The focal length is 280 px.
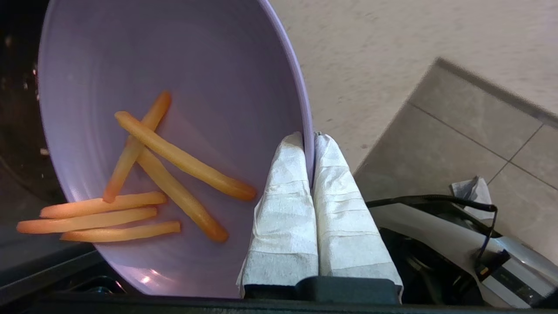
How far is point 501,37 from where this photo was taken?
22.1cm

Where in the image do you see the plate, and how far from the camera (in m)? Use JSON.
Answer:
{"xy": [174, 57], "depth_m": 0.173}

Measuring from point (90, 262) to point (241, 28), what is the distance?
1.200ft

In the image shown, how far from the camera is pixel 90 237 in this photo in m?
0.18

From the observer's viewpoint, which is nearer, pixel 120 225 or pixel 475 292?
pixel 120 225

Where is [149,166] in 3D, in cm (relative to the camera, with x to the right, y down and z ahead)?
(-8.2, 0.5, 17.5)

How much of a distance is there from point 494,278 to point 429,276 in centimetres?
18.1

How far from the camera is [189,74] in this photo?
0.17 meters

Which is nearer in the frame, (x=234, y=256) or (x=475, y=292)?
(x=234, y=256)

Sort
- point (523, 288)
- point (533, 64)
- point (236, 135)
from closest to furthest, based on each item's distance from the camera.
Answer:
1. point (236, 135)
2. point (533, 64)
3. point (523, 288)

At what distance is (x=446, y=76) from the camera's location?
9.41 inches

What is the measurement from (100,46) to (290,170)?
0.16 metres

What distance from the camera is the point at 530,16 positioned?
21.2 centimetres

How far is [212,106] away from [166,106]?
0.04 m

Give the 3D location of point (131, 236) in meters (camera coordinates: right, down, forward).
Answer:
(-0.097, 0.051, 0.180)

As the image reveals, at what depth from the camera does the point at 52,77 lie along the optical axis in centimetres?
17.4

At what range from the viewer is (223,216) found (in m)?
0.18

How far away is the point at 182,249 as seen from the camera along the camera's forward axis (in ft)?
0.61
